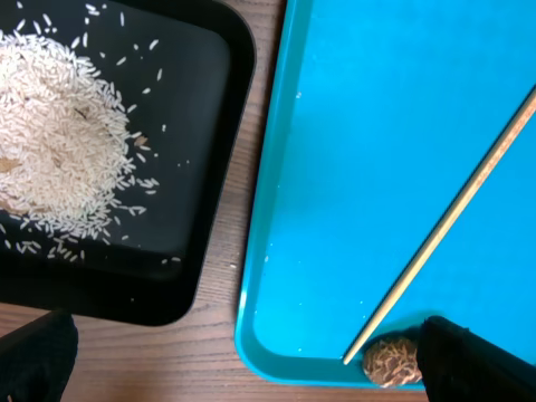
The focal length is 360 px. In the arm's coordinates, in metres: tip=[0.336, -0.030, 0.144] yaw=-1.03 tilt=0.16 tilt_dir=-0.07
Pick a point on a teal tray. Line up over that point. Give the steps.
Teal tray: at (408, 74)
Spot straight below the gripper: (226, 180)
Offset right in the image ≈ 0.112 m
Offset up in the image ≈ 0.067 m
Image right, in the arm's axes = (cos(yaw), sin(yaw)) = (cos(-1.03), sin(-1.03)) = (0.515, -0.857)
Image up, in the arm's axes = (-sin(yaw), cos(yaw)) = (0.857, 0.515)
Move = offset right * image right + offset up * image up = 0.112 * (0.515, -0.857) + 0.067 * (0.857, 0.515) = (0.115, -0.061) m
Goal = tip + move = (0.336, -0.030) + (0.115, -0.061) = (0.451, -0.091) m
Distance to move = sqrt(0.115^2 + (-0.061)^2) = 0.130 m
Lined up before the move (within 0.02 m)? 0.130 >= 0.02, so no
